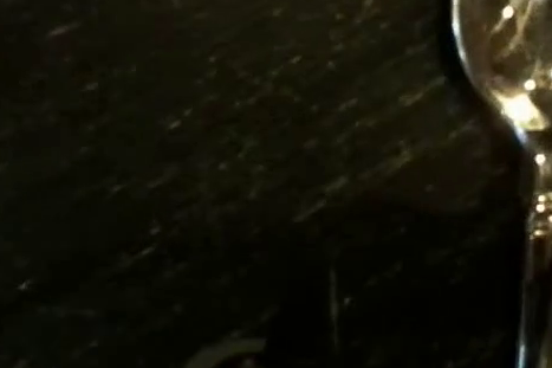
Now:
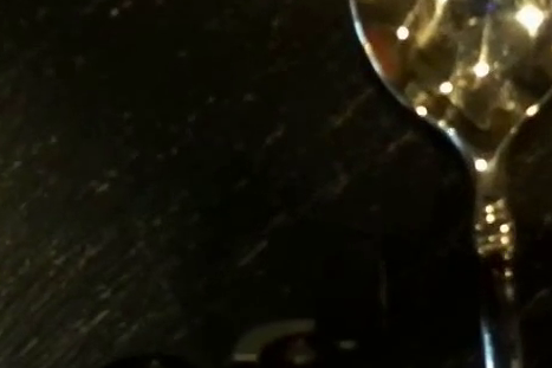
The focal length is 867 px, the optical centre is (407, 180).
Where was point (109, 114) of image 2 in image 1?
[193, 56]
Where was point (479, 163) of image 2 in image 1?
[539, 158]
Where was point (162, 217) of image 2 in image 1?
[227, 164]
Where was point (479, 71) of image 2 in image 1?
out of view
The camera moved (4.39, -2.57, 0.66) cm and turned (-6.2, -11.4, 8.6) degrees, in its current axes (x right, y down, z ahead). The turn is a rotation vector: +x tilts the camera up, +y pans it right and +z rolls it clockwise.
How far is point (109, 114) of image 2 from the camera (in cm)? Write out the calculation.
Match in image 1: (193, 56)
Lens distortion: small
Corrected for the turn = (193, 56) rotated by (6.2, 11.4, -8.6) degrees = (344, -16)
Shift in x = 344 - 109 = 235 px
Pixels from centre = 344 - 407 = -63 px
Depth = (focal length * move right - pixels from centre * move ahead) / shift = (867 * 4.39 - (-63) * 0.66) / 235 = (3806.13 - (-41.58)) / 235 = 3847.71 / 235 = 16.4 cm
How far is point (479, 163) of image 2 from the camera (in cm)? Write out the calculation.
Match in image 1: (539, 158)
Lens distortion: small
Corrected for the turn = (539, 158) rotated by (6.2, 11.4, -8.6) degrees = (713, 26)
Shift in x = 713 - 479 = 234 px
Pixels from centre = 713 - 407 = 306 px
Depth = (focal length * move right - pixels from centre * move ahead) / shift = (867 * 4.39 - 306 * 0.66) / 234 = (3806.13 - 201.96) / 234 = 3604.17 / 234 = 15.4 cm
